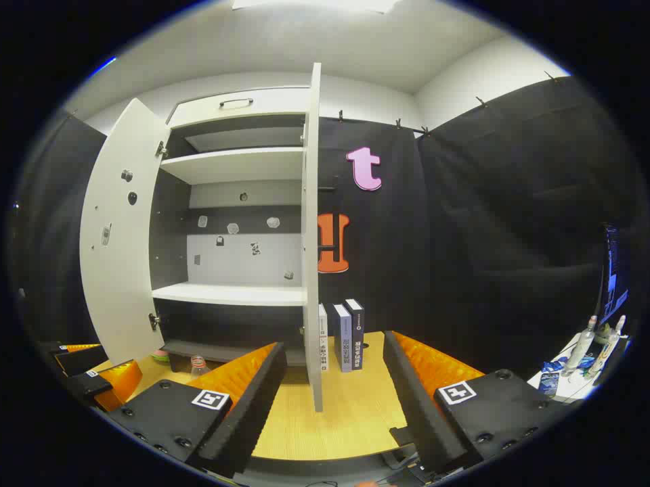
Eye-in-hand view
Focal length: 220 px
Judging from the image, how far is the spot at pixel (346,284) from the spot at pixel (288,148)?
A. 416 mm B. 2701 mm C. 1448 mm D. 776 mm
D. 776 mm
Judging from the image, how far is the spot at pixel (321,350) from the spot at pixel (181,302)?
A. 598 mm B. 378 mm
A. 598 mm
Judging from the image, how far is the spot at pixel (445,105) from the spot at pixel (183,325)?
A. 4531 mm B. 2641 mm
B. 2641 mm
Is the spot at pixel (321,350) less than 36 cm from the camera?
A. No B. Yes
A. No
